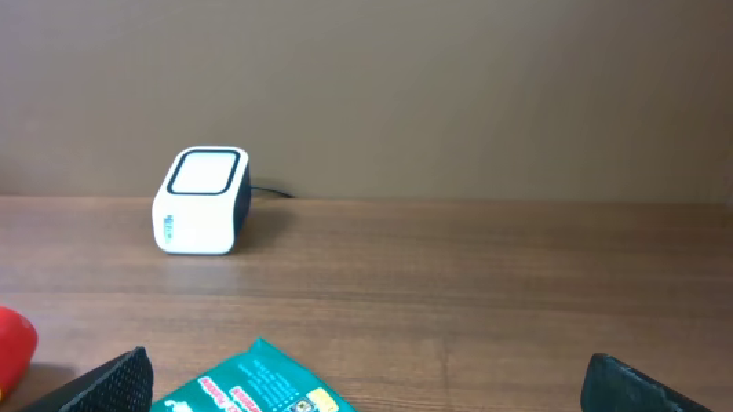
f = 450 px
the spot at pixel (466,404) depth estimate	31 cm
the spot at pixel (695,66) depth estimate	56 cm
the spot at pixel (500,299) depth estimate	43 cm
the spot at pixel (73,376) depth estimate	33 cm
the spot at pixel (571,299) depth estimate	43 cm
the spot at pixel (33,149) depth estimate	62 cm
